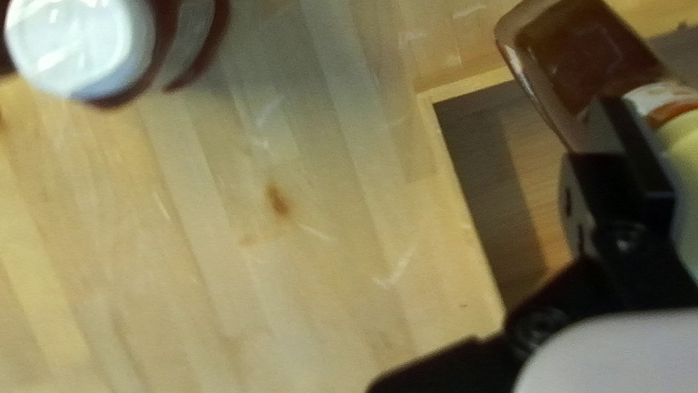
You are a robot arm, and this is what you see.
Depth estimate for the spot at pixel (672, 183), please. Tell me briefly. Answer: It's roughly 13.1 cm from the lens.
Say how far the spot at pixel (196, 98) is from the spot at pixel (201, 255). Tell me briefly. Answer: That's roughly 9.9 cm.
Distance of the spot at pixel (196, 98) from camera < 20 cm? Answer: No.
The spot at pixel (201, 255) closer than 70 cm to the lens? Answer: Yes.
